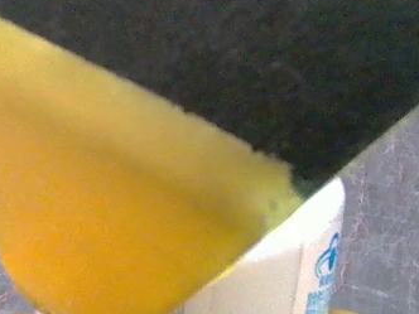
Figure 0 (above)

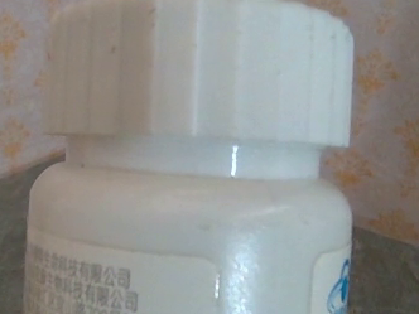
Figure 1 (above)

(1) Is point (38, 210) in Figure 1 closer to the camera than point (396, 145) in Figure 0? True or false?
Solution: True
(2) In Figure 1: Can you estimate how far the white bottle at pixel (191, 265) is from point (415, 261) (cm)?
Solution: 51.8 cm
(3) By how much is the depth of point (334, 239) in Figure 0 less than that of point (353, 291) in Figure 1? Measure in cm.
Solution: 38.7 cm
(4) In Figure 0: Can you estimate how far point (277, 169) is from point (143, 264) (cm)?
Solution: 1.5 cm
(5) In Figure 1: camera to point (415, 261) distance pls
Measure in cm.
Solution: 51.8 cm
